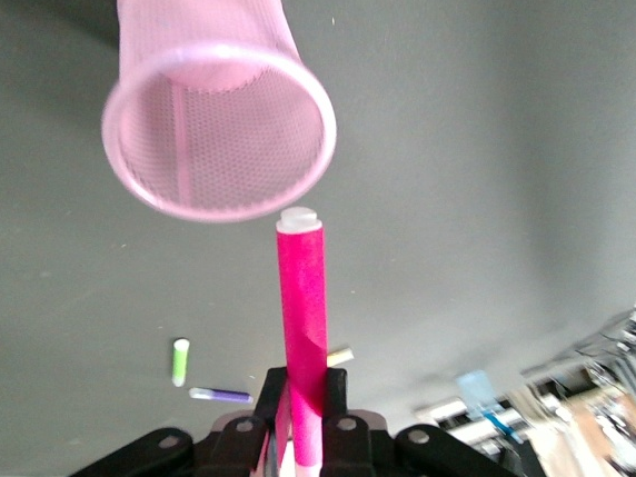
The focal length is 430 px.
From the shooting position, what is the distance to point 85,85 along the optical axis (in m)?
0.237

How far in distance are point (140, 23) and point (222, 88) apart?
9.6 centimetres

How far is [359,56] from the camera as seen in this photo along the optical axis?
26.1cm

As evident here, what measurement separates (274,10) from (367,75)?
0.095 metres

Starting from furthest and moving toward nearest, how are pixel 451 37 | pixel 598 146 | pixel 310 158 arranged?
1. pixel 598 146
2. pixel 451 37
3. pixel 310 158

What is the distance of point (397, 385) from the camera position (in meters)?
0.987

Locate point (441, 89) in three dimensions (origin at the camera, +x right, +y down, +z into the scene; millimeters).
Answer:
(86, -103, 298)

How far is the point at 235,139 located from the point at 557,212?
1.355 feet

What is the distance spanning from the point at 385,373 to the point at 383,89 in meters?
0.698

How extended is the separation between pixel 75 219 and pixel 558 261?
60.5 centimetres

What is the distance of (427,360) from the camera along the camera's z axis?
0.875 metres

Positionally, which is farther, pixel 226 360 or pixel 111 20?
pixel 226 360

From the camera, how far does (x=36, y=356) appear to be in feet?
1.514

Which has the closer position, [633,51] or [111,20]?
[111,20]

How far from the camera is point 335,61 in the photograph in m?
0.261

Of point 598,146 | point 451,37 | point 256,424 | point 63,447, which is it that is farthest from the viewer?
point 63,447

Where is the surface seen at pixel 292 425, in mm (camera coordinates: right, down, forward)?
(-9, 69, 157)

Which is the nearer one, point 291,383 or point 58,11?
point 291,383

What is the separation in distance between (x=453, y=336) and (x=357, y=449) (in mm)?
729

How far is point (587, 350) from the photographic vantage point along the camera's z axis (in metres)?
1.263

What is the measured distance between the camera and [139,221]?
33.4 centimetres

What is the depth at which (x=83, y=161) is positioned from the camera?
0.277 m

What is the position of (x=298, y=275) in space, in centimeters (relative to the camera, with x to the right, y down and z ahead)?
(-0.6, 1.2, 13.5)
